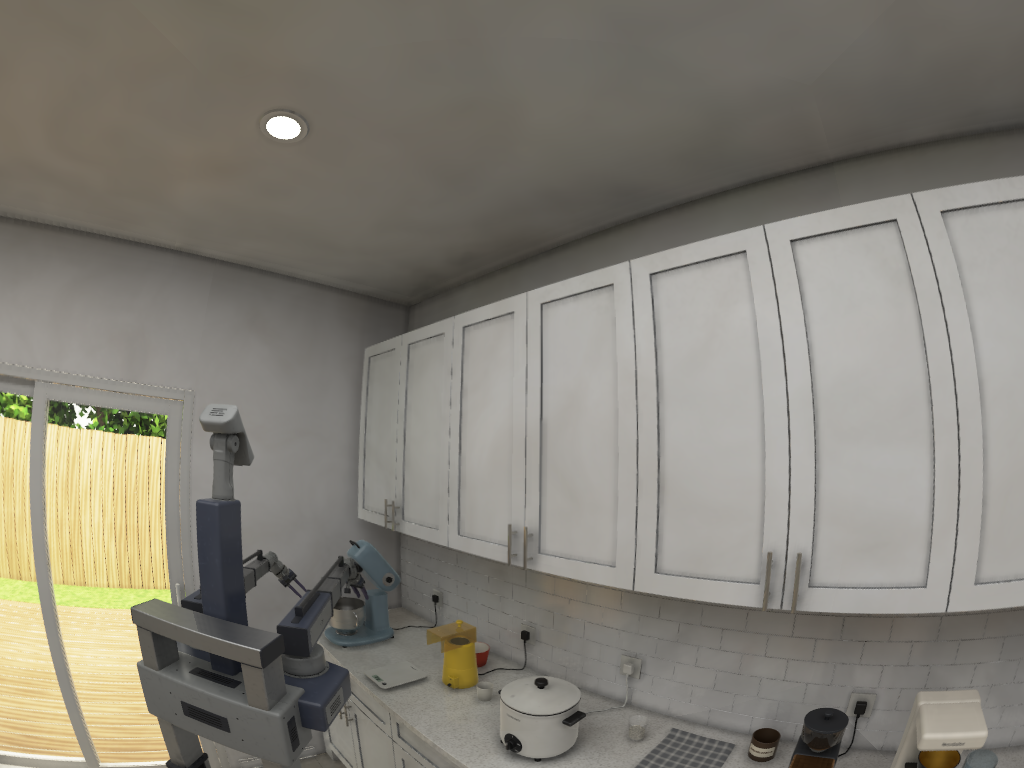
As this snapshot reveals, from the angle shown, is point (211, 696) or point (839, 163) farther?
point (839, 163)

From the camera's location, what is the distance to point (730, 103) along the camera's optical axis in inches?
35.26

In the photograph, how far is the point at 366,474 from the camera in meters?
2.130

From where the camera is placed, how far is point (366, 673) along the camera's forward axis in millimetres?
1451

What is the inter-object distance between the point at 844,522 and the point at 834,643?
522 millimetres

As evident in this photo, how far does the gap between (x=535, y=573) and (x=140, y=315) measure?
6.939 feet

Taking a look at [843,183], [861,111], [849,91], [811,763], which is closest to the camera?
[811,763]

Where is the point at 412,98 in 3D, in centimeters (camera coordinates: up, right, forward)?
(73.8, -25.7, 95.7)

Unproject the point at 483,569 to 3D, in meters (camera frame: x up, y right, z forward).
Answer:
(-0.851, -0.131, 1.902)

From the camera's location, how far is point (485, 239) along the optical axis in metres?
1.781

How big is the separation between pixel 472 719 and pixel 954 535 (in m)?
1.497

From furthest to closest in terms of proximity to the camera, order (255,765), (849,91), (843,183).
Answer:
1. (255,765)
2. (843,183)
3. (849,91)

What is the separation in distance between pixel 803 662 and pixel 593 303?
127.3cm

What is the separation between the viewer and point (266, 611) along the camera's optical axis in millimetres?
1782

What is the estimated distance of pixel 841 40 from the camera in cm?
58.2

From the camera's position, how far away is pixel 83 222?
3.970ft

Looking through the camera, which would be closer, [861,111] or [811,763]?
[811,763]

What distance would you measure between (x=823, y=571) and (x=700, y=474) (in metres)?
0.383

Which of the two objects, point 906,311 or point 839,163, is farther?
point 839,163

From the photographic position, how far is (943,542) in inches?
21.14

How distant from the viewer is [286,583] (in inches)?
64.86

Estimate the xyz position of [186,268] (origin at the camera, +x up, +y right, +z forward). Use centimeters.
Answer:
(55.9, -157.5, 168.2)

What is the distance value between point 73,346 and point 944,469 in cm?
289.8
